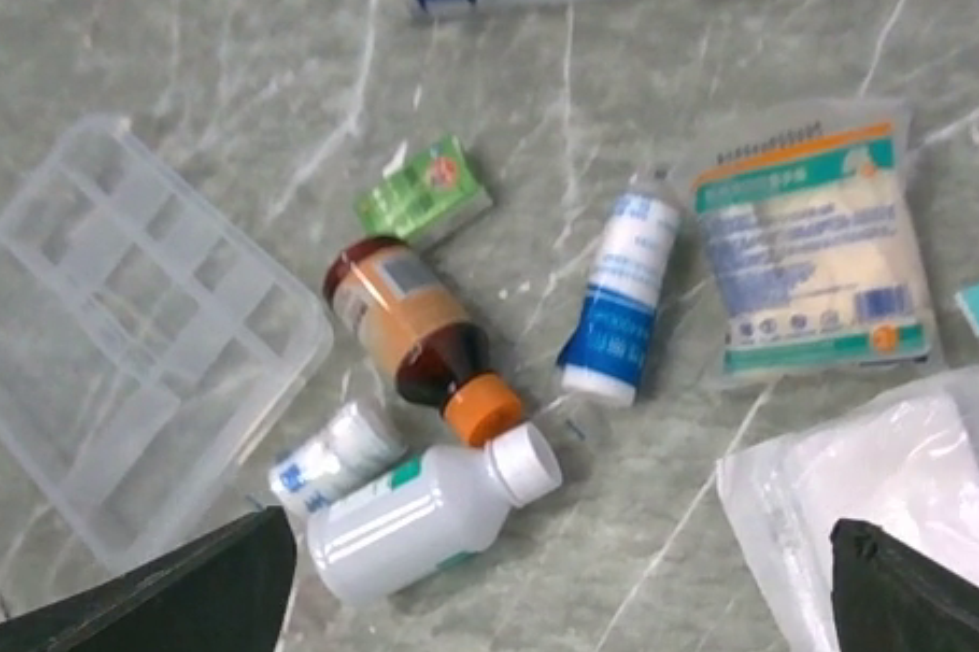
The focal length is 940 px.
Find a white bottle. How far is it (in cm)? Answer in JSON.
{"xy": [416, 521], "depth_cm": 36.2}
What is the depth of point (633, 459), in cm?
38.6
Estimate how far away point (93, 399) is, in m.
0.478
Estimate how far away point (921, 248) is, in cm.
36.9
